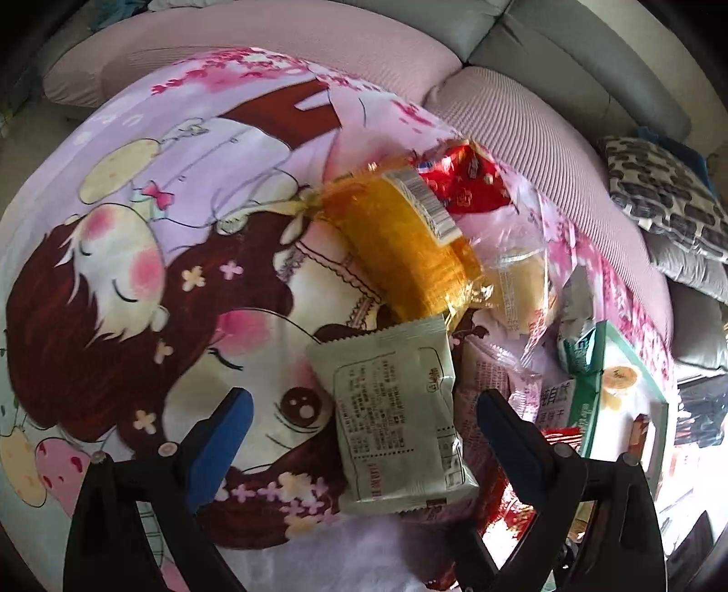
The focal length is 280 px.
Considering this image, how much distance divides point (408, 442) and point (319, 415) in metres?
0.045

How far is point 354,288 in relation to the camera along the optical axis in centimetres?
14.8

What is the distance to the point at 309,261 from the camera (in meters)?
0.144

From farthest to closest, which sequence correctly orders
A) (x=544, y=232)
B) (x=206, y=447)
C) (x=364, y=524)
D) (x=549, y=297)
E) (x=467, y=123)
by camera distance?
(x=467, y=123) > (x=544, y=232) > (x=549, y=297) > (x=364, y=524) > (x=206, y=447)

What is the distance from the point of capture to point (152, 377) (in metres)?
0.105

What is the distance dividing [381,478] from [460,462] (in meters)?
0.034

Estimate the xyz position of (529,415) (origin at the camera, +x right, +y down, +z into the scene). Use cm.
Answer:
(8.6, 5.3, 11.8)

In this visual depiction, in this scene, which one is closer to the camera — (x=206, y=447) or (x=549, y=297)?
(x=206, y=447)

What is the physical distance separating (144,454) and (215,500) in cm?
4.2

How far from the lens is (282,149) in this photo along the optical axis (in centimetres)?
15.4

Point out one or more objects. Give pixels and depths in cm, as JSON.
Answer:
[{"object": "pale grey-green packet", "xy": [396, 424], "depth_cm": 10.7}, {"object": "red foil snack", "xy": [464, 178], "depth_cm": 15.2}, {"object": "cartoon-print cloth", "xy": [150, 255], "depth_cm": 11.6}, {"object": "orange wrapped cake", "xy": [401, 246], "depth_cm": 12.0}]

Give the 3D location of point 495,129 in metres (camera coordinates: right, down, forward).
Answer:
(0.180, -0.249, 0.286)

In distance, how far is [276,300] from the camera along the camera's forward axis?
0.440 ft

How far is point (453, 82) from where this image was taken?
36.6 centimetres

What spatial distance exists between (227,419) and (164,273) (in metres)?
0.087

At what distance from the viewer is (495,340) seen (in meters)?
0.165

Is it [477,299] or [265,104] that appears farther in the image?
[265,104]

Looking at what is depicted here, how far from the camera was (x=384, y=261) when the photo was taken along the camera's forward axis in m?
0.130
